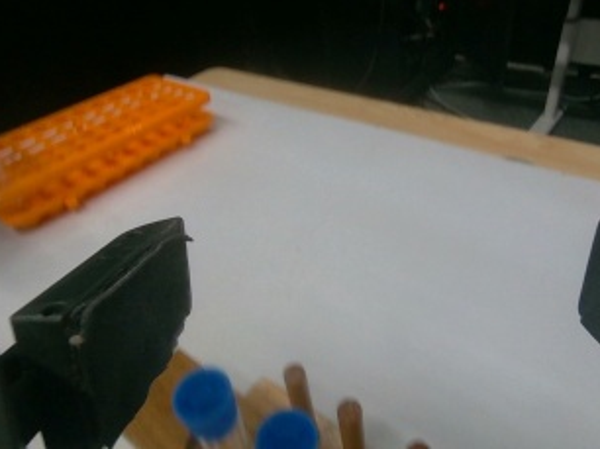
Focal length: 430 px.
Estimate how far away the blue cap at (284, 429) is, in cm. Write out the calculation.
True span: about 1.5 cm
Opposite edges: (259, 429), (316, 429)
Span in the image = 316 - 259 = 57 px
Distance = focal length * true span / span in the image = 430 * 1.5 / 57 = 11.3 cm
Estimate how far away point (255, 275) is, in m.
0.325
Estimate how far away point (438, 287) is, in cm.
30.0
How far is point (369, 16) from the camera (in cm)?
151.5
